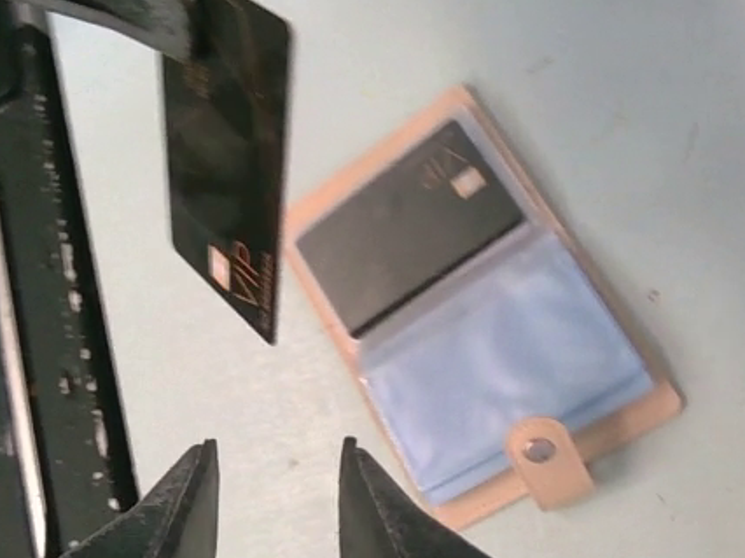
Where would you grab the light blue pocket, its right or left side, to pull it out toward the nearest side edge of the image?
Right
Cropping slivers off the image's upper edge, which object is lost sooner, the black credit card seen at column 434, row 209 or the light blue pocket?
The black credit card
